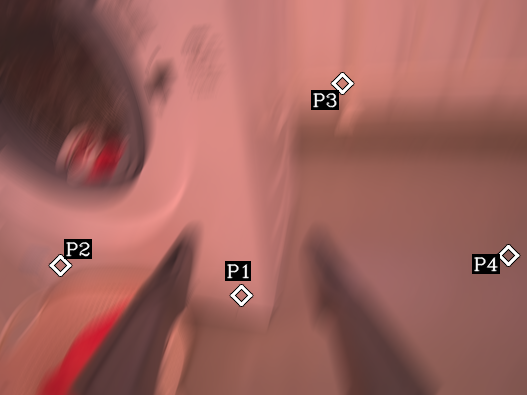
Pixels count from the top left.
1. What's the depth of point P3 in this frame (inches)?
38.6 inches
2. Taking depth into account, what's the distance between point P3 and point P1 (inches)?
33.1 inches
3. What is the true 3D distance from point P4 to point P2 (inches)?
37.9 inches
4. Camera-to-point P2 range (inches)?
21.1 inches
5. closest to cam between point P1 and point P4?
point P1
